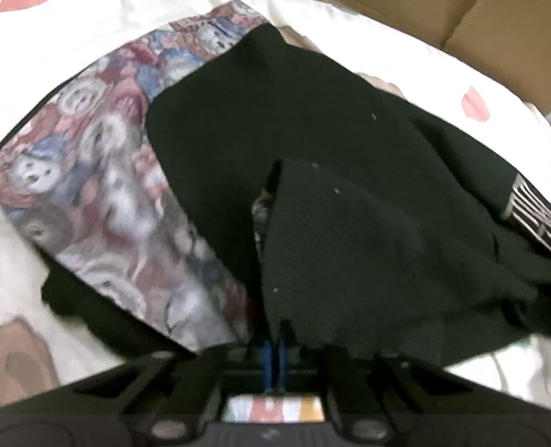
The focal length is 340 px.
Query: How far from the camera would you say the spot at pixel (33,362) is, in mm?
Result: About 184 mm.
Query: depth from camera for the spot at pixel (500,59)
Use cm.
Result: About 42.1 cm.
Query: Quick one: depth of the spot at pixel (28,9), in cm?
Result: About 26.0 cm.
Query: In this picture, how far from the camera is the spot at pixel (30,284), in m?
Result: About 0.205 m.
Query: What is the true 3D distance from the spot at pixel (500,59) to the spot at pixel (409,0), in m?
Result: About 0.178 m.
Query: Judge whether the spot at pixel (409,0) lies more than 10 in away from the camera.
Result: Yes.
